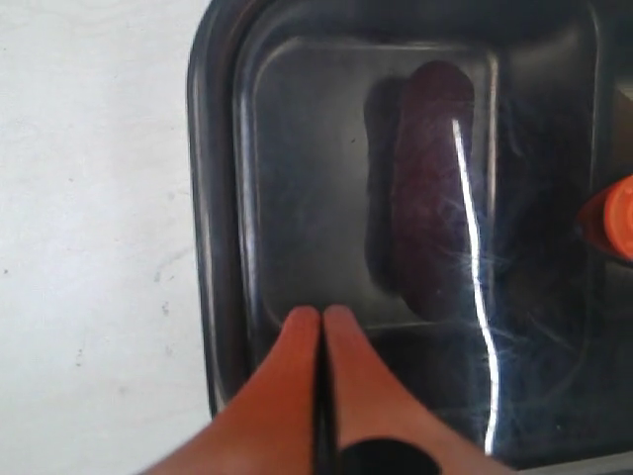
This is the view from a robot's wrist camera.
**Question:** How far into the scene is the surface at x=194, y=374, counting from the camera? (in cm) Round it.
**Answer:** 19 cm

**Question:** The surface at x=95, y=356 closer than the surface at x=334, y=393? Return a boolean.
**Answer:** False

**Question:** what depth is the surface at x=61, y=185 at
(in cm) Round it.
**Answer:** 18 cm

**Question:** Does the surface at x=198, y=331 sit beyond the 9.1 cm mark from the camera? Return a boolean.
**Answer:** True

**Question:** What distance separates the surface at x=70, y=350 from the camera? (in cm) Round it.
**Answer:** 19 cm

